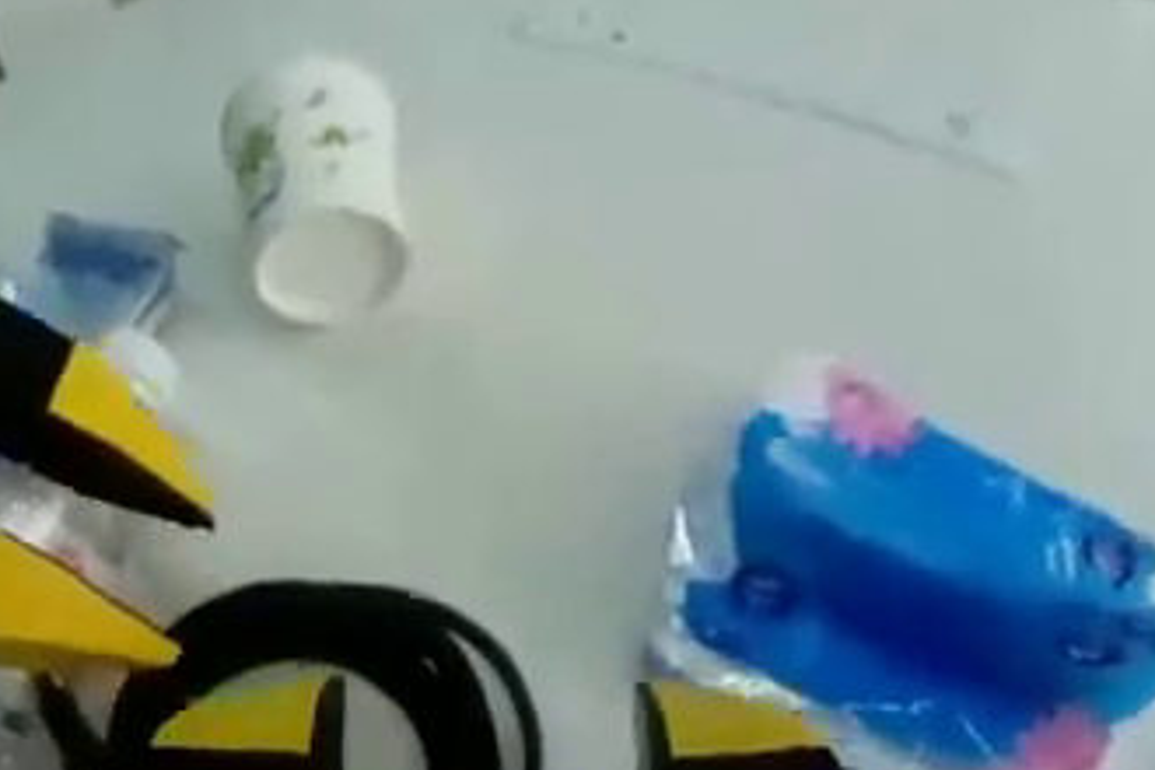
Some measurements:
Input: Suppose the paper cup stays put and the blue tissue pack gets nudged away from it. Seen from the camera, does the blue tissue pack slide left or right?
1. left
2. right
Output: 2
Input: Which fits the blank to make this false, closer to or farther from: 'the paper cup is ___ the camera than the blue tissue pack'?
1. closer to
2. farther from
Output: 1
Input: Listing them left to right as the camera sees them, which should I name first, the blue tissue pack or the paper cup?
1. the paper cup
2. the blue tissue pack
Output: 1
